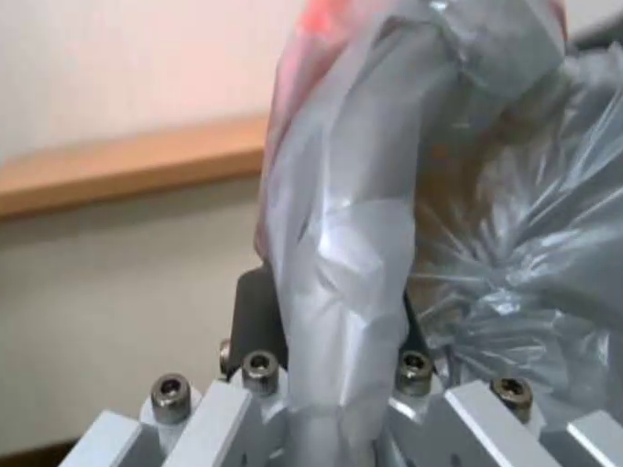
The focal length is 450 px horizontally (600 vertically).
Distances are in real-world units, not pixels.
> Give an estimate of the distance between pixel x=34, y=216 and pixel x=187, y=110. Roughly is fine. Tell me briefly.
From pixel x=34, y=216 to pixel x=187, y=110 it is 35 cm.
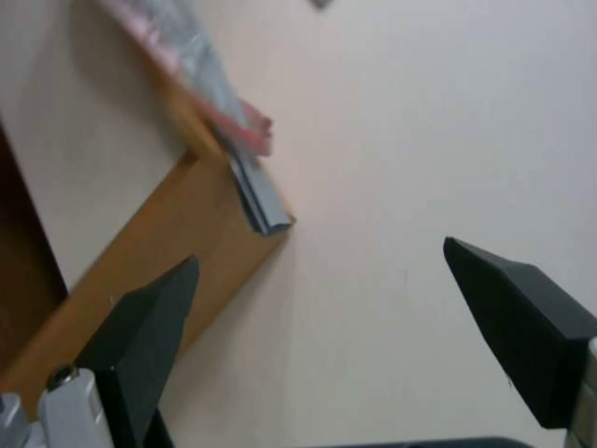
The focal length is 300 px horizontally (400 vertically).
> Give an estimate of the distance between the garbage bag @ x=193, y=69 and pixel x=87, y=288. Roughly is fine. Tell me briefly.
From the garbage bag @ x=193, y=69 to pixel x=87, y=288 it is 17 cm.
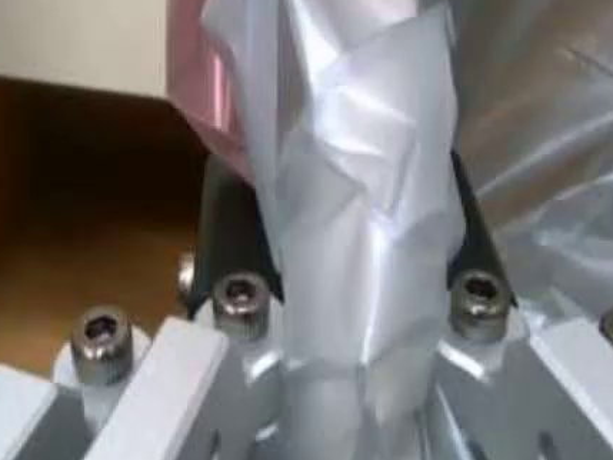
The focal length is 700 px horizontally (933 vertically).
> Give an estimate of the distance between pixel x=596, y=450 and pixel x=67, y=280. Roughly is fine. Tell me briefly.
From pixel x=596, y=450 to pixel x=67, y=280 it is 54 cm.
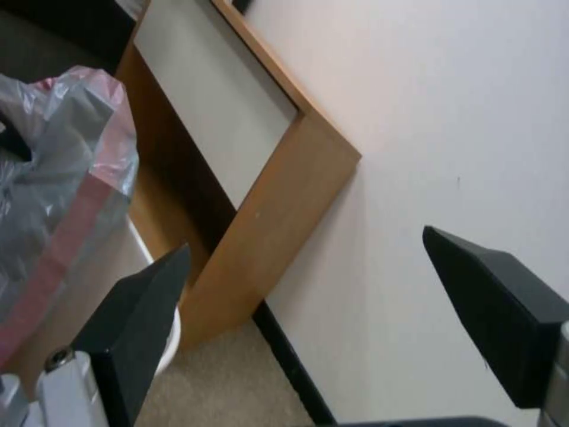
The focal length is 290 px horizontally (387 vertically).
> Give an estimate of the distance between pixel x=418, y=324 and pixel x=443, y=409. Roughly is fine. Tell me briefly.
From pixel x=418, y=324 to pixel x=443, y=409 it is 14 cm.
